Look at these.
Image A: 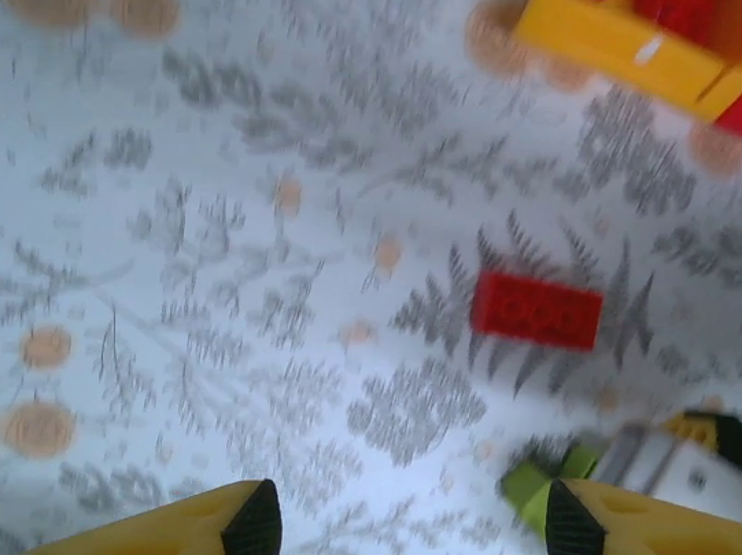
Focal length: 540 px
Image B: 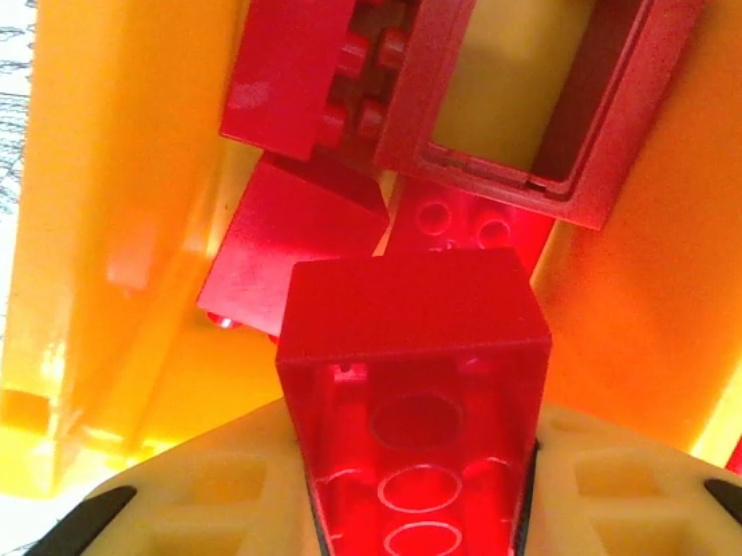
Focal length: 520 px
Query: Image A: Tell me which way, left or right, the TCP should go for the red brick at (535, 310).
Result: right
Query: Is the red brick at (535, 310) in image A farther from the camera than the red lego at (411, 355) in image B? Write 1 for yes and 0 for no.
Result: 1
